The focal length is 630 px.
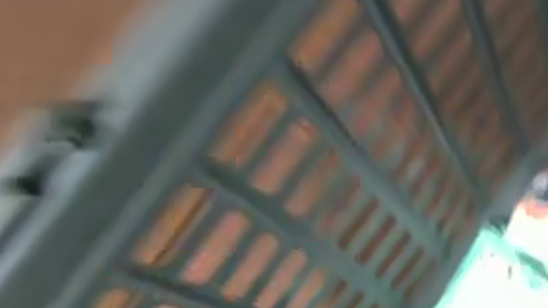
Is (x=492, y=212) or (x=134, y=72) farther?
(x=492, y=212)

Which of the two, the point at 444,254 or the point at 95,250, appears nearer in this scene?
the point at 95,250

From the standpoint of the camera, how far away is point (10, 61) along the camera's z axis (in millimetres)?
319

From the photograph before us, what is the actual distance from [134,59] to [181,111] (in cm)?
1.6

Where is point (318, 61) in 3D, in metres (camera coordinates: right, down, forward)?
(0.014, -0.027, 0.191)

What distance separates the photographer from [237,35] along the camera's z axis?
6.48 inches

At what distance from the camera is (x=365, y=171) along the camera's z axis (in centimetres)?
24.0

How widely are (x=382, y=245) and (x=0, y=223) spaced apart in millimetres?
171

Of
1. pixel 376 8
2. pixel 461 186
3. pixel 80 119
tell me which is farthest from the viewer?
pixel 461 186

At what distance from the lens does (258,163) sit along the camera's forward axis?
194 millimetres

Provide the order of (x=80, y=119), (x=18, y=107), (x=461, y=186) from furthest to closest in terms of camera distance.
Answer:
(x=18, y=107) → (x=461, y=186) → (x=80, y=119)

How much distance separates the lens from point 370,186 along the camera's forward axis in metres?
0.249

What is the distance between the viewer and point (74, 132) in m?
0.153

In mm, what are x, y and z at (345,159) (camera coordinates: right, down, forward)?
(26, 2, 227)

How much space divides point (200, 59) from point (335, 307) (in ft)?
0.513

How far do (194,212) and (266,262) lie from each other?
4.8cm

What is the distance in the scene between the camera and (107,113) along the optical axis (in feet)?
0.509

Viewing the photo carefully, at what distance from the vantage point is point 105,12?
0.340 m

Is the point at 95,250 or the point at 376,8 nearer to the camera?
the point at 95,250

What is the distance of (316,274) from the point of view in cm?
25.3

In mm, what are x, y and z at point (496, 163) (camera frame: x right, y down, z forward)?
(118, 5, 321)

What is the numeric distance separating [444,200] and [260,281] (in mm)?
118

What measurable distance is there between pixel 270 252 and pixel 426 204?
0.329 feet
